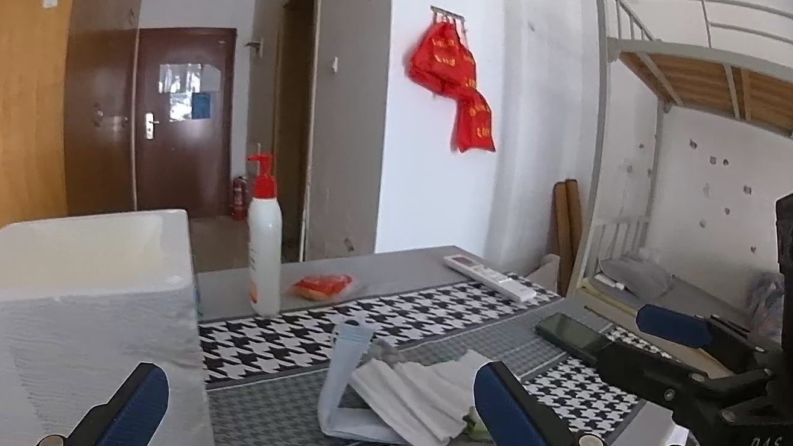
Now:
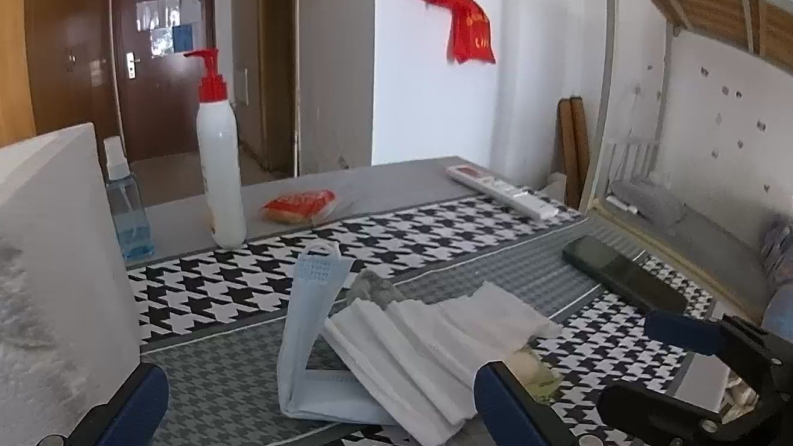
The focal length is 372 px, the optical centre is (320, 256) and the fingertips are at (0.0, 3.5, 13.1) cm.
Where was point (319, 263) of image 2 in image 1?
[354, 330]
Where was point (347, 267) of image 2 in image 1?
[370, 334]
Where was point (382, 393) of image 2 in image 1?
[393, 422]
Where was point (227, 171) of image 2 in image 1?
[272, 256]
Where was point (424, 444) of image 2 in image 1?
out of view
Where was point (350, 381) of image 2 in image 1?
[370, 414]
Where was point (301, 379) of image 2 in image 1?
[335, 412]
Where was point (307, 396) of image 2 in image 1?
[340, 423]
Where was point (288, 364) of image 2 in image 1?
[328, 398]
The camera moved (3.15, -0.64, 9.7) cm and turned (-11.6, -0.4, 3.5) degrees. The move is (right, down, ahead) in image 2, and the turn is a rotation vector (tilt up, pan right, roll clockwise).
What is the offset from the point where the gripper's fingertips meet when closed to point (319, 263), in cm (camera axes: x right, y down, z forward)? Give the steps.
Match in image 1: (354, 330)
Lens distortion: small
Without the rotation = (354, 330) rotated by (11.6, 0.4, -3.5) degrees = (358, 252)
Disparity in x = 358 − 319 = 39 px
Pixels from centre = 358 − 320 = 38 px
Depth = (focal length × move right − pixels from centre × move ahead) / disparity = (372 × 3.15 − 38 × 9.7) / 39 = (1171.8 − 368.6) / 39 = 803.2 / 39 = 20.6 cm
Right of the camera = (x − centre x) × depth / focal length = (319 − 320) × 20.6 / 372 = -0.1 cm
Down from the camera = (y − centre y) × depth / focal length = (263 − 256) × 20.6 / 372 = 0.4 cm
From the fingertips = (right, down, depth) − fingertips = (-0.1, 0.4, 20.6) − (0.0, 3.5, 13.1) = (-0.1, -3.1, 7.5) cm
Is that point where the fingertips would close? no
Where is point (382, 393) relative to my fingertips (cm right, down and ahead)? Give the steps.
Match in image 1: (393, 422)
Lens distortion: too large to triangulate
Depth ≈ 19.4 cm
Right of the camera ≈ 3.4 cm
Down from the camera ≈ 7.6 cm
From the fingertips = (right, down, depth) − fingertips = (3.4, 7.6, 19.4) − (0.0, 3.5, 13.1) = (3.4, 4.1, 6.3) cm
Is that point where the fingertips would close? no
